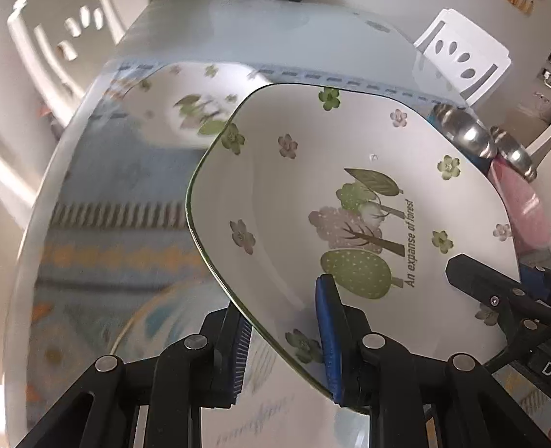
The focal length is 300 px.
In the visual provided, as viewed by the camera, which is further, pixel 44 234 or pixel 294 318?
pixel 44 234

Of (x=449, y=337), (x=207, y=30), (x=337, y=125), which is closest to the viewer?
(x=449, y=337)

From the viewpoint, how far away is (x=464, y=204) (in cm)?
17.3

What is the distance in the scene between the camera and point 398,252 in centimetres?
15.8

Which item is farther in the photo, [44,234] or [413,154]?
[44,234]

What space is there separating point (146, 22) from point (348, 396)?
0.732 m

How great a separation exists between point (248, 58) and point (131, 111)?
25.8 cm

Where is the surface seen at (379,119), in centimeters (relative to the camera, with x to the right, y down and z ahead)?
(7.3, -7.3, 19.2)

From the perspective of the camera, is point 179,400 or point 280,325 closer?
point 179,400

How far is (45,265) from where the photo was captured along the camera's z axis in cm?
21.4

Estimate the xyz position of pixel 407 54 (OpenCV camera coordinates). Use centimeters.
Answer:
(35.4, -45.2, 65.5)

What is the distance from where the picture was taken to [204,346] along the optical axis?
0.078m

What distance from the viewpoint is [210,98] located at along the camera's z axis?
36.7cm

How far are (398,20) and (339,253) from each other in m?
1.143

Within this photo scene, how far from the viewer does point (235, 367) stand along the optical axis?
7.6 cm

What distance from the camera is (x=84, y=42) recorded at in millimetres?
425

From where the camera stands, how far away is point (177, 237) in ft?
0.852

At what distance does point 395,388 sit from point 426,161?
0.568 feet

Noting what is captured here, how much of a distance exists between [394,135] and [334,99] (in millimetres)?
50

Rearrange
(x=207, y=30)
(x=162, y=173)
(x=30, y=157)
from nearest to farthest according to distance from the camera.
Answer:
(x=162, y=173)
(x=207, y=30)
(x=30, y=157)

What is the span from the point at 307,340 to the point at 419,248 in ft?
0.313

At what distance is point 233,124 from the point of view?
0.149 metres

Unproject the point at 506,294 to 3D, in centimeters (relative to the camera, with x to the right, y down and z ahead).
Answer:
(10.6, 3.5, 10.5)
